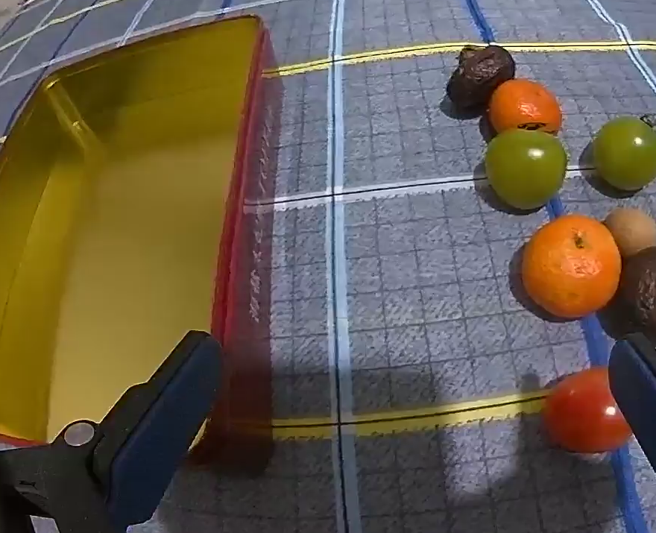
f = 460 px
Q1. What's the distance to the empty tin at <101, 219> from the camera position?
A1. Approx. 0.246 meters

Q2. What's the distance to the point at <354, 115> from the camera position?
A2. Approx. 0.247 meters

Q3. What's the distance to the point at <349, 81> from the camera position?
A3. Approx. 0.263 meters

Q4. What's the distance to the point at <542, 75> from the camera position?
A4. Approx. 0.236 meters

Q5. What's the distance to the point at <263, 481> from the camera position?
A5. Approx. 0.164 meters

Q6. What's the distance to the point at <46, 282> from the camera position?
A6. Approx. 0.232 meters

